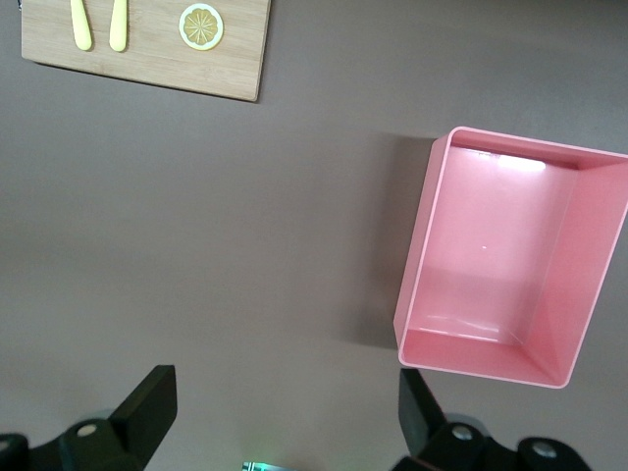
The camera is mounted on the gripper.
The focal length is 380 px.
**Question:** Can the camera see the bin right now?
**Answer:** Yes

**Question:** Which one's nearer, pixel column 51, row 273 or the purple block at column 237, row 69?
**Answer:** I don't see any purple block in this image.

